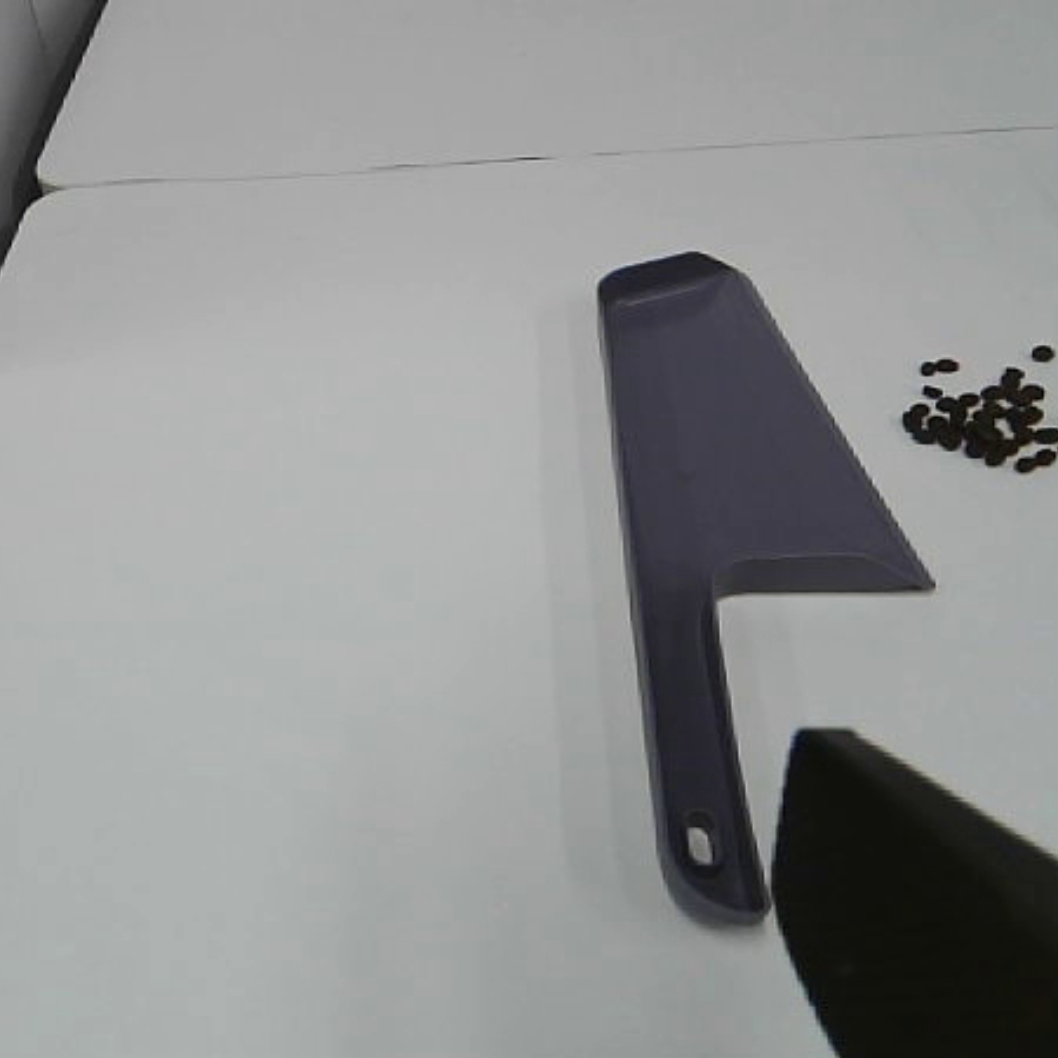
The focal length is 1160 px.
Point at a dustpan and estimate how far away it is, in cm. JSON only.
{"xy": [741, 520], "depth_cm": 46.9}
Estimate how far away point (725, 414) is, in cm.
50.9
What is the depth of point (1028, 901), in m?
0.088
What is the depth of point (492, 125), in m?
0.687
